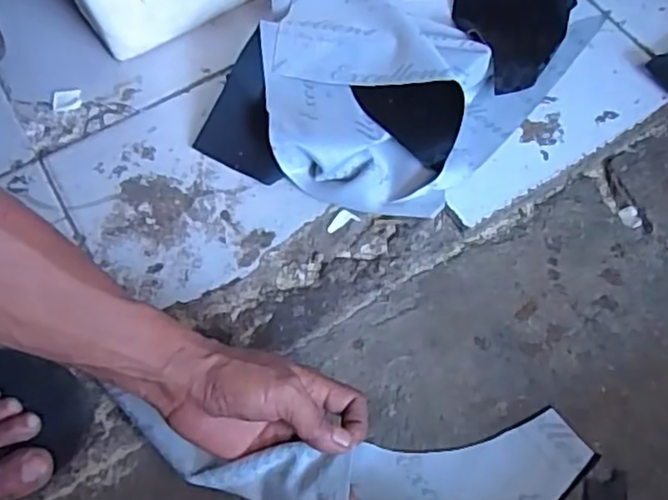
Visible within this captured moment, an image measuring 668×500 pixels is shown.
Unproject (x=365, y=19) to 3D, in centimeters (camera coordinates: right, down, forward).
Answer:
(3.2, -23.0, 64.1)

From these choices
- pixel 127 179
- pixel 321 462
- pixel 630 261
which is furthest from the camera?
pixel 127 179

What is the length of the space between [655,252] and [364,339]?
0.915 ft

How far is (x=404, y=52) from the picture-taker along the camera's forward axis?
0.62 metres

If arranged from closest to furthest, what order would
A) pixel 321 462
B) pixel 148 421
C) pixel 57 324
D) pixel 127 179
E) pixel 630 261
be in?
pixel 57 324 < pixel 321 462 < pixel 148 421 < pixel 630 261 < pixel 127 179

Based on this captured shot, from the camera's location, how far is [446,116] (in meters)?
0.60

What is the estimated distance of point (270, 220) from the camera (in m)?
0.61

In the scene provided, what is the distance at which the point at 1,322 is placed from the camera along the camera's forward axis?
16.17 inches

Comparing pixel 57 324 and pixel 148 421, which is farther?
pixel 148 421

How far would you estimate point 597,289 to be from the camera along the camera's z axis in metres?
0.57

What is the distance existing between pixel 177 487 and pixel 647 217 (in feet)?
1.56

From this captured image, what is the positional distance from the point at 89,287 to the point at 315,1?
395 mm

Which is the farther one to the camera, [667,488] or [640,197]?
[640,197]

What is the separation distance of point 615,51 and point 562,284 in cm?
28.0

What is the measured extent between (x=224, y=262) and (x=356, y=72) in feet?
0.71

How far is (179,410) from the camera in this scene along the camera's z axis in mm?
456

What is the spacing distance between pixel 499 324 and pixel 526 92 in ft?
0.79

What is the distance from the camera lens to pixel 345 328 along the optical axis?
1.897 feet

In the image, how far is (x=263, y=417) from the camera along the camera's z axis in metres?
0.45

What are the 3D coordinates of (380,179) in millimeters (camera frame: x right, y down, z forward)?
(44, -67, 614)

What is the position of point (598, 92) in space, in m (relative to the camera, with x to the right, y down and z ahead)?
(0.274, -0.163, 0.650)

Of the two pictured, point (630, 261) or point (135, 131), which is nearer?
point (630, 261)

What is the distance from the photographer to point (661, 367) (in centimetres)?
53.6
